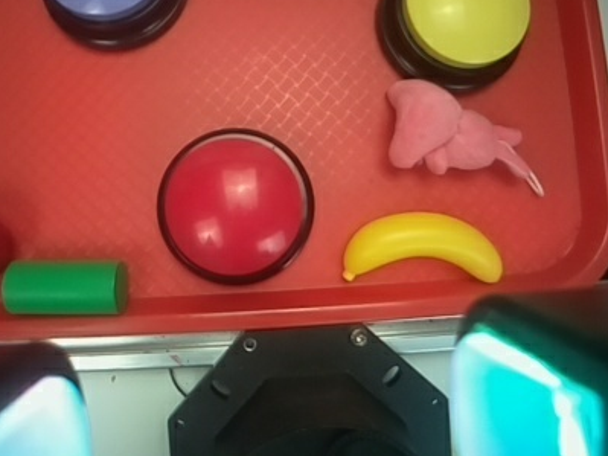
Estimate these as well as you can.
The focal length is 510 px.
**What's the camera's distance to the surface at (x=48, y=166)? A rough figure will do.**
~28 cm

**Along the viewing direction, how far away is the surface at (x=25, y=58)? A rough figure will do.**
~28 cm

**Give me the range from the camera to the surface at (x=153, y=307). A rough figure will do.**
~28 cm

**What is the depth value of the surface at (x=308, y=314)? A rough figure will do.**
~28 cm

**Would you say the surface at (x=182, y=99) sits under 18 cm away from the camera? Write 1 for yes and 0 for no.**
0

